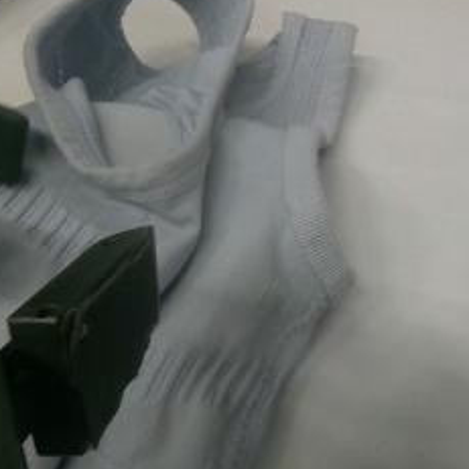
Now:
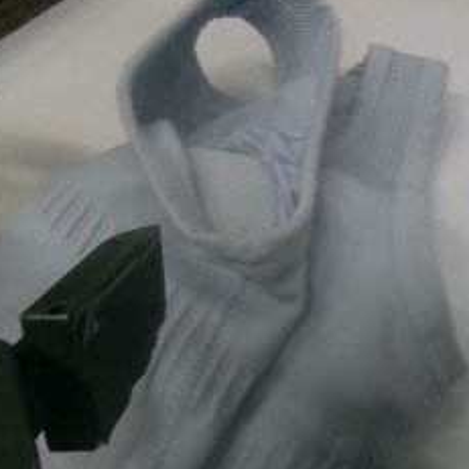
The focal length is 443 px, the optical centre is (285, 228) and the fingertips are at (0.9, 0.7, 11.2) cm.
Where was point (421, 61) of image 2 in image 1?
[331, 25]
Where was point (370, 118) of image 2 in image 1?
[286, 79]
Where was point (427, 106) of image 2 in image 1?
[336, 64]
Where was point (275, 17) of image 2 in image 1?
out of view
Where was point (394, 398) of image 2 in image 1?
[283, 302]
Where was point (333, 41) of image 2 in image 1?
[247, 9]
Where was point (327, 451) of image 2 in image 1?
[219, 348]
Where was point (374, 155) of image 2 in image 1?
[289, 111]
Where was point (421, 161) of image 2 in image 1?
[332, 113]
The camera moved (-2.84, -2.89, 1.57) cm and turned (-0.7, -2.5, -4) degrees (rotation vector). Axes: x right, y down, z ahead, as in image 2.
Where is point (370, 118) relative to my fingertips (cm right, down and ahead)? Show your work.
In image 1: (286, 79)
Lens distortion: small
Without the rotation = (286, 79) rotated by (0.7, 2.5, 4) degrees = (316, 74)
Disparity in x = 316 - 370 = -54 px
Pixels from centre = 316 - 285 = 31 px
Depth = (focal length * move right - pixels from centre * move ahead) / disparity = (443 * (-2.84) - 31 * 1.57) / (-54) = (-1258.12 - 48.67) / (-54) = -1306.79 / (-54) = 24.2 cm
Right of the camera = (x - centre x) * depth / focal length = (370 - 285) * 24.2 / 443 = 4.6 cm
Down from the camera = (y - centre y) * depth / focal length = (118 - 228) * 24.2 / 443 = -6.0 cm
From the fingertips = (right, down, depth) - fingertips = (4.6, -6.0, 24.2) - (0.9, 0.7, 11.2) = (3.7, -6.7, 13.0) cm
Between the fingers? no
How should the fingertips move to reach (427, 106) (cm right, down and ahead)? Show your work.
In image 1: (336, 64)
Lens distortion: small
Without the rotation = (336, 64) rotated by (0.7, 2.5, 4) degrees = (368, 61)
Disparity in x = 368 - 427 = -59 px
Pixels from centre = 368 - 285 = 83 px
Depth = (focal length * move right - pixels from centre * move ahead) / disparity = (443 * (-2.84) - 83 * 1.57) / (-59) = (-1258.12 - 130.31) / (-59) = -1388.43 / (-59) = 23.5 cm
Right of the camera = (x - centre x) * depth / focal length = (427 - 285) * 23.5 / 443 = 7.5 cm
Down from the camera = (y - centre y) * depth / focal length = (106 - 228) * 23.5 / 443 = -6.5 cm
From the fingertips = (right, down, depth) - fingertips = (7.5, -6.5, 23.5) - (0.9, 0.7, 11.2) = (6.6, -7.2, 12.3) cm
Between the fingers? no
